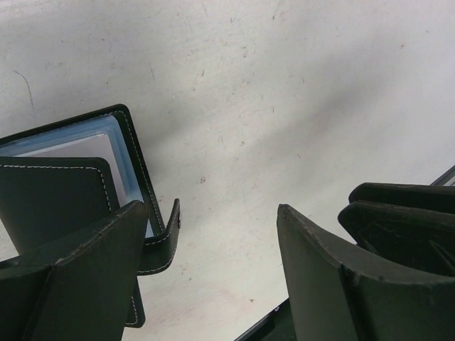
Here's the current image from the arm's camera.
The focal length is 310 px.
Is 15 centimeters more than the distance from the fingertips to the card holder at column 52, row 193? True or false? true
